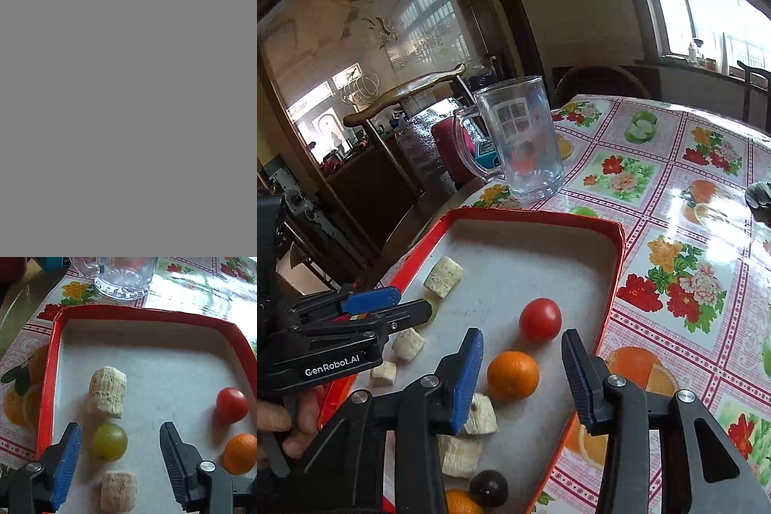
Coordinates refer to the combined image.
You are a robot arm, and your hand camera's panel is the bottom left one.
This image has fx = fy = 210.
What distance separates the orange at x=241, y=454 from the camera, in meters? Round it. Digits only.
0.13
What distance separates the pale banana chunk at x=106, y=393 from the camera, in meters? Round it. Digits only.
0.15
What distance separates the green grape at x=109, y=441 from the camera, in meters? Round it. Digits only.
0.13
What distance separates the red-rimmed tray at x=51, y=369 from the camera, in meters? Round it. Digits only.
0.15
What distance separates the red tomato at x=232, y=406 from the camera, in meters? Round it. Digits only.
0.16
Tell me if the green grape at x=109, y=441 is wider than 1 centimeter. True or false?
True
